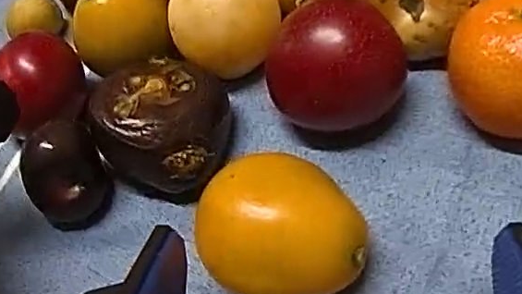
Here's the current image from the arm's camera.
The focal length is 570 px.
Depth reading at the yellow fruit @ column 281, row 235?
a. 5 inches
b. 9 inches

a

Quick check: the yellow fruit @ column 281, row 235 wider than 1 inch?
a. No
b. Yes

b

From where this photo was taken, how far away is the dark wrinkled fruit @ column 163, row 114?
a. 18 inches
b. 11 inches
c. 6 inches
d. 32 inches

c

